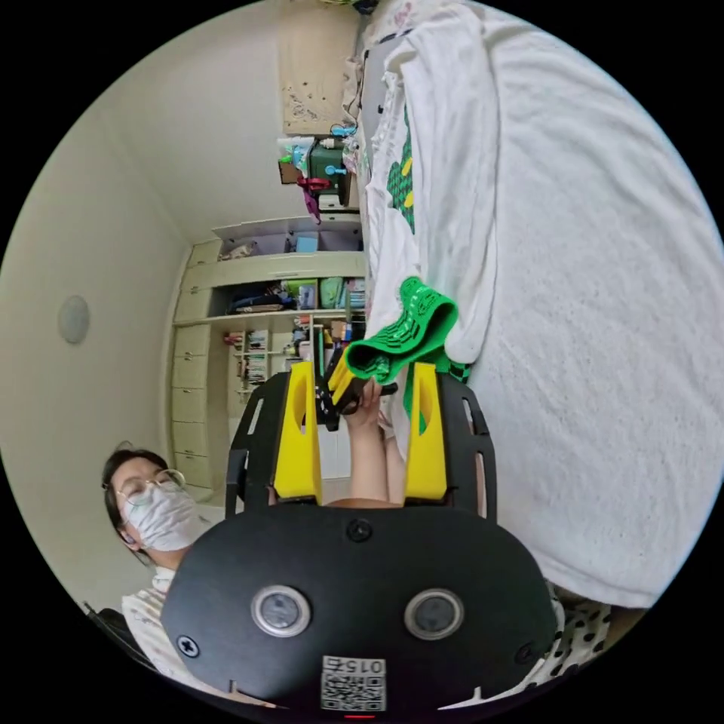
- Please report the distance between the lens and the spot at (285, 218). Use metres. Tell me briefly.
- Somewhere near 2.61 m.
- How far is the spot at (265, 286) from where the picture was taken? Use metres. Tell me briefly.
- I'd estimate 2.90 m.
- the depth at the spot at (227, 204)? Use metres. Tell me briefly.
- Somewhere near 2.16 m.
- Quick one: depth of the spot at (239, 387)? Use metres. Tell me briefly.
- 3.09 m, roughly.
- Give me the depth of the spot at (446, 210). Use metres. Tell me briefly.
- 0.16 m, roughly.
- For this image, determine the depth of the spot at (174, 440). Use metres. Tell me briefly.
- Estimated at 2.47 m.
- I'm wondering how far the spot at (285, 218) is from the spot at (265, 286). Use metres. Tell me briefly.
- Approximately 1.09 m.
